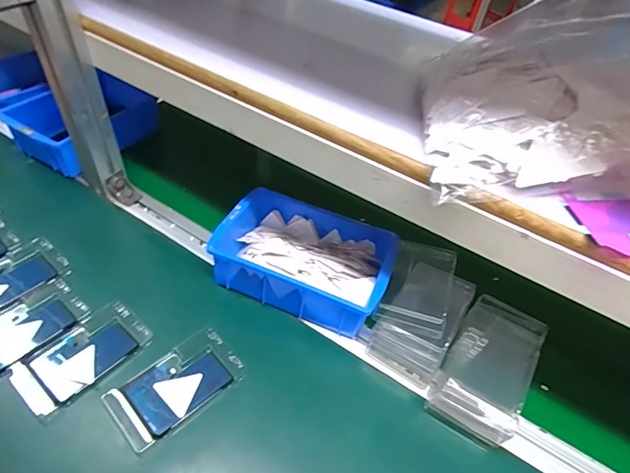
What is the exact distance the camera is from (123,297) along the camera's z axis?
57.3cm

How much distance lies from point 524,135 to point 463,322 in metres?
0.22

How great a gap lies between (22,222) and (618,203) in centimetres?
63.7

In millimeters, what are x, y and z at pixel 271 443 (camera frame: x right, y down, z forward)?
(-42, 195, 385)

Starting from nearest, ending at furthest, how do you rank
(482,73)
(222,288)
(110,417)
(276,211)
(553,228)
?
(553,228) → (482,73) → (110,417) → (222,288) → (276,211)

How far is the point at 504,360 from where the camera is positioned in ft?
1.45

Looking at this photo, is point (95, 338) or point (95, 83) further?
point (95, 83)

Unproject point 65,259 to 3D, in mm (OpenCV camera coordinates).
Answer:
(-302, 28, 500)

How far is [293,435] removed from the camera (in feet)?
1.28

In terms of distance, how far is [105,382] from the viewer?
0.41 metres

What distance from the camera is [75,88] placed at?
1.600ft

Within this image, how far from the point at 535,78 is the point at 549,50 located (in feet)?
0.11

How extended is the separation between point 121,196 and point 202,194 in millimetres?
410

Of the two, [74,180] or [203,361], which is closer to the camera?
[203,361]

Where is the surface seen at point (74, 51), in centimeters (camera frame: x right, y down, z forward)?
(-26.6, -20.4, 47.0)

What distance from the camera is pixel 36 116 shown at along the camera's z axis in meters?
0.66

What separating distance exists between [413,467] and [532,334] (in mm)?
182

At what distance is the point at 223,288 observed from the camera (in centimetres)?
50.0

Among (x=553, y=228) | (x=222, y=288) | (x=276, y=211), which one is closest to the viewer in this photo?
(x=553, y=228)

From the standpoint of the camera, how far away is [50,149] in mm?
563

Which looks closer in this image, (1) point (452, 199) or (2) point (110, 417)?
(1) point (452, 199)

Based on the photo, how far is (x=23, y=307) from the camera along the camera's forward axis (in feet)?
1.47

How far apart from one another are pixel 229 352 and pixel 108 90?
37.9cm
